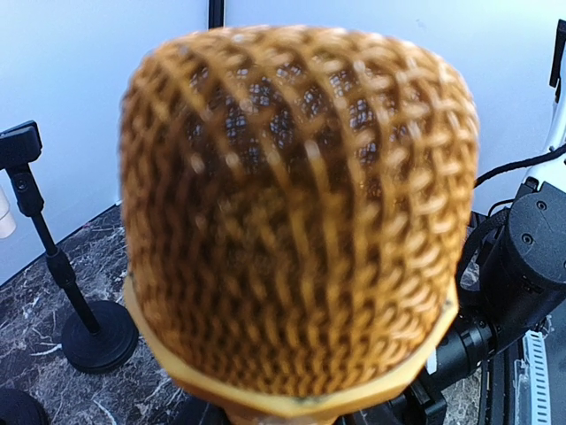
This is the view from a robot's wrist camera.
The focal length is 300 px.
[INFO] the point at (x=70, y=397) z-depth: 250 millimetres
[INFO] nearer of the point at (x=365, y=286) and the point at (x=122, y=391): the point at (x=365, y=286)
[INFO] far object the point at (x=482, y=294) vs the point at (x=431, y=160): the point at (x=482, y=294)
